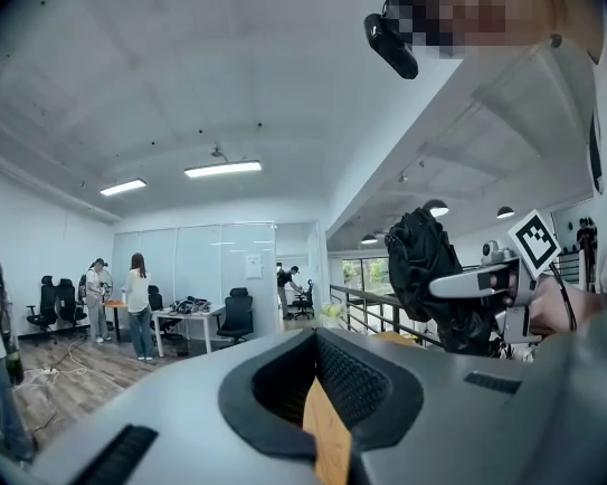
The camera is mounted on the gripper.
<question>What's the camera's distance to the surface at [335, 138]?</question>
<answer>Roughly 2707 mm.</answer>
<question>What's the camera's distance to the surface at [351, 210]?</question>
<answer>Roughly 2518 mm.</answer>
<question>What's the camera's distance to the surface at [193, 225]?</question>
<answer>Roughly 3422 mm.</answer>
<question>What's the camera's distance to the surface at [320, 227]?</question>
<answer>Roughly 3686 mm.</answer>
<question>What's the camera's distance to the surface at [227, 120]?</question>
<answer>Roughly 2333 mm.</answer>
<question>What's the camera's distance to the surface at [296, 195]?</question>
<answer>Roughly 3809 mm.</answer>
